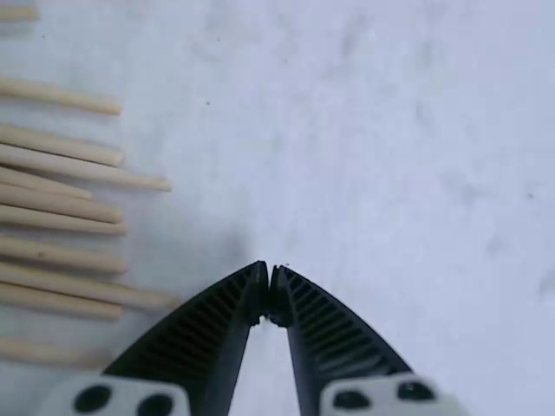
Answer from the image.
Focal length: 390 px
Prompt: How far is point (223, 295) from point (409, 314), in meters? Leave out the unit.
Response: 0.089

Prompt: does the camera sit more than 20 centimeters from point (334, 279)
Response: No.

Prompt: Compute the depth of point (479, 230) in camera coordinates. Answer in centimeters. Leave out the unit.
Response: 17.5

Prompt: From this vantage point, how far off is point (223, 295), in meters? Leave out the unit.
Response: 0.112

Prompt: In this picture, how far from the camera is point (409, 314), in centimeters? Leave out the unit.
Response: 16.3

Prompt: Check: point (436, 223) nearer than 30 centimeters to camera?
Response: Yes.

